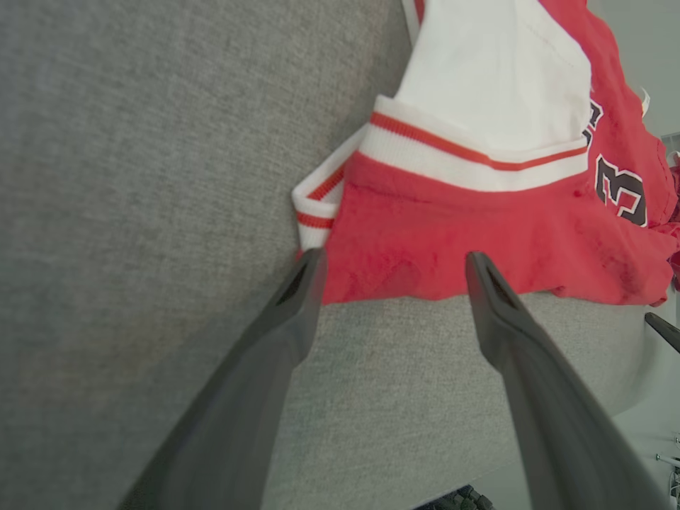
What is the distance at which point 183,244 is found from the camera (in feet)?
0.28

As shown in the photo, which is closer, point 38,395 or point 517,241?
point 38,395

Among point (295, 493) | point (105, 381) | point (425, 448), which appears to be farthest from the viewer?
point (425, 448)

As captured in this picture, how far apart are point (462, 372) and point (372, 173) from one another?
104 millimetres

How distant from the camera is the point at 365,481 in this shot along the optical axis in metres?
0.13

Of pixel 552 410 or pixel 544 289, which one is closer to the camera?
pixel 552 410

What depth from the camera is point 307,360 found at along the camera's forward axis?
0.349 feet

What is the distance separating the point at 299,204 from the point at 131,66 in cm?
4.8

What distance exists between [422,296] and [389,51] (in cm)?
8.9

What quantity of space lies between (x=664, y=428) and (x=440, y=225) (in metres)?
2.45

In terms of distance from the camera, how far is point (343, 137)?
0.11 meters

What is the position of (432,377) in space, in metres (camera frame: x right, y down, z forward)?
(0.038, 0.051, 0.140)

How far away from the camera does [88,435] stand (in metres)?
0.08

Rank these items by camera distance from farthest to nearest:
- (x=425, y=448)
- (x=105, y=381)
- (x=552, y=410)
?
(x=425, y=448) → (x=105, y=381) → (x=552, y=410)

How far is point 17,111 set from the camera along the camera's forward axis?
0.220ft

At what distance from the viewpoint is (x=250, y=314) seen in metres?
0.10

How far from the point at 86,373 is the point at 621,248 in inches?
10.85

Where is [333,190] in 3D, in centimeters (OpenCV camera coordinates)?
(-0.2, -1.9, 10.3)

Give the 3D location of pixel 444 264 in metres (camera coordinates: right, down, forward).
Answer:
(0.040, 0.004, 0.127)

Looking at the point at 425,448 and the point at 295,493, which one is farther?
the point at 425,448

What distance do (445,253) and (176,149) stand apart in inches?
3.64

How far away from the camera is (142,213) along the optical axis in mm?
80

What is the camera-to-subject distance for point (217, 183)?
0.09 metres
